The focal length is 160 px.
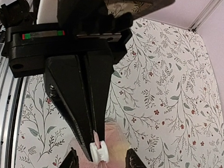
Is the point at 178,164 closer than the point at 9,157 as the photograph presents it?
No

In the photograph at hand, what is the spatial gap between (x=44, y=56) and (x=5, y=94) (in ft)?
1.229

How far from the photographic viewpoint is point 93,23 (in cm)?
6.7

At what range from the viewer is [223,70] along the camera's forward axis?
0.555m

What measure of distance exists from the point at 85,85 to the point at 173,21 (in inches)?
29.41

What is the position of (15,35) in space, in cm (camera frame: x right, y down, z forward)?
(-6.3, -3.2, 8.7)

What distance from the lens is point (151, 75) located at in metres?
0.512

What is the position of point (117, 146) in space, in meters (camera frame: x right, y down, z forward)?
(0.015, 0.161, 0.385)

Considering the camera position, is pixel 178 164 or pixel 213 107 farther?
pixel 213 107

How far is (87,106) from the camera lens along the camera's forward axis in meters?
0.105

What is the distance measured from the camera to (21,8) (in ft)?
1.118

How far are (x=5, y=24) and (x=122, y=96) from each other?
0.392m

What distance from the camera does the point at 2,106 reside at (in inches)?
13.95

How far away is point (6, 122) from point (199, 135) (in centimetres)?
59.2

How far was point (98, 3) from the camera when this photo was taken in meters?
0.047

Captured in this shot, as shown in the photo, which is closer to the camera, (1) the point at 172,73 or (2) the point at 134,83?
(2) the point at 134,83

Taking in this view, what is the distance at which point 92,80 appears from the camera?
10.4 centimetres

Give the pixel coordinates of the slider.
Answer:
(99, 152)
